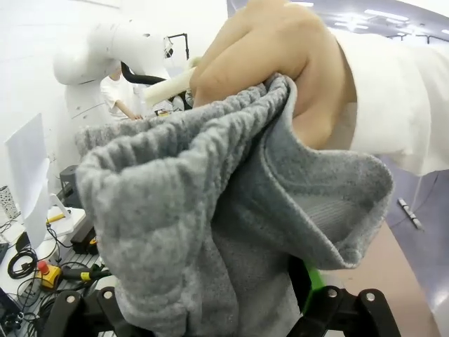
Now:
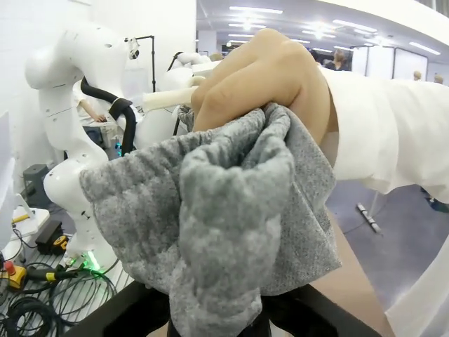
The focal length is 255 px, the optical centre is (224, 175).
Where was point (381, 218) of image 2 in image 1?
[422, 213]
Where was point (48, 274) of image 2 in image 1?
[82, 274]
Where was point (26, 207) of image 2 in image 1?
[61, 207]
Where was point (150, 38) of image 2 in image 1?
[183, 36]
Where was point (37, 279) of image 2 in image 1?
[72, 279]
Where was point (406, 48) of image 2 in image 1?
[439, 36]
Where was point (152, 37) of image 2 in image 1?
[185, 35]
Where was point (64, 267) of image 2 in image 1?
[100, 267]
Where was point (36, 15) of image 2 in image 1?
[65, 20]
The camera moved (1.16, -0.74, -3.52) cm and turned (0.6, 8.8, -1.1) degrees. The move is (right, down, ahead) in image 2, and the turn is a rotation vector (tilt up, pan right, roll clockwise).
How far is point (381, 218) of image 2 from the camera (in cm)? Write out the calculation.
Same point in image 1: (422, 213)
Lens distortion: too large to triangulate
Depth ≈ 232.0 cm
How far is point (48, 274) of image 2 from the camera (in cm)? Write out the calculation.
Same point in image 1: (82, 274)
Lens distortion: too large to triangulate
Depth ≈ 63.4 cm
